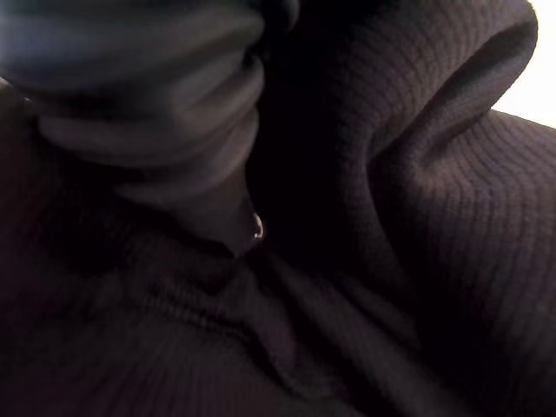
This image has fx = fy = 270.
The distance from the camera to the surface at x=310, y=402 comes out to seven centimetres.
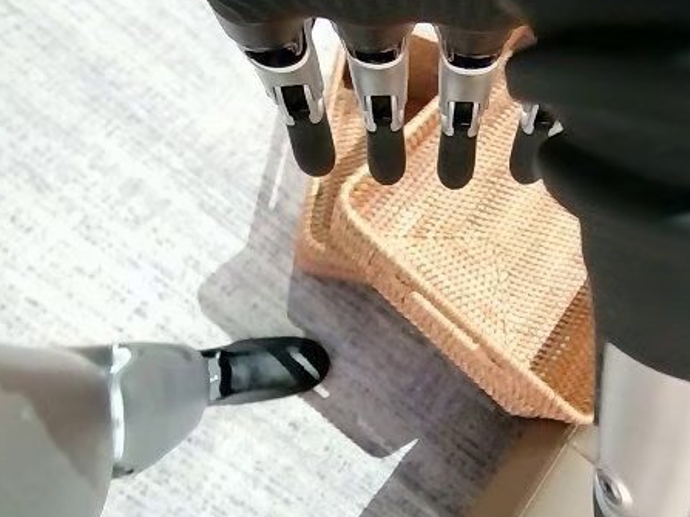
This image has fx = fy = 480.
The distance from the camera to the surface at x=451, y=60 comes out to thirteen centimetres.
